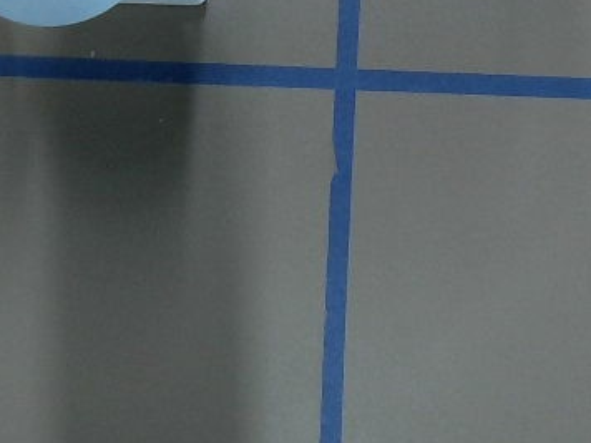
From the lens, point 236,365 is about 36 centimeters away.
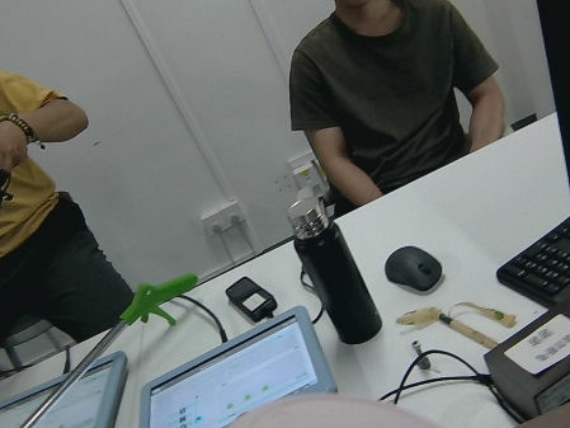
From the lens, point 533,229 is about 92 centimeters away.
